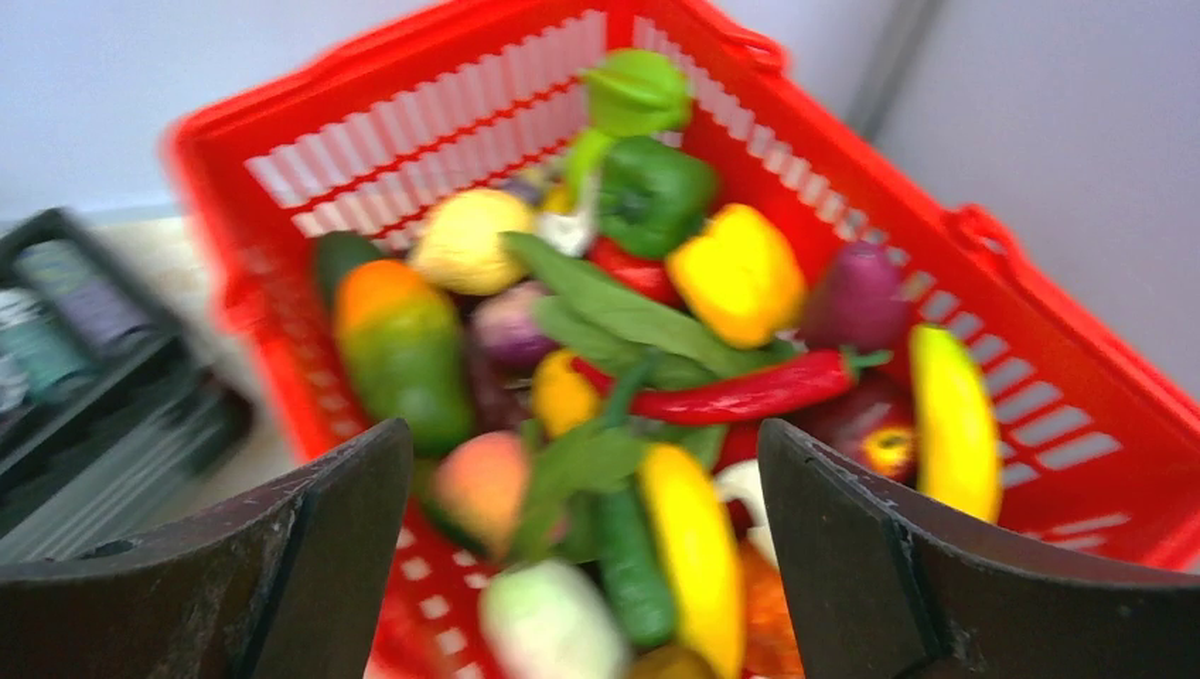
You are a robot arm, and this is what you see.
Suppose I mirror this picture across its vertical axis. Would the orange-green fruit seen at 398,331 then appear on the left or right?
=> right
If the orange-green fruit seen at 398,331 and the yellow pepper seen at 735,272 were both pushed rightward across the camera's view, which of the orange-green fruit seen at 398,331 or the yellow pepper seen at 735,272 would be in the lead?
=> the yellow pepper
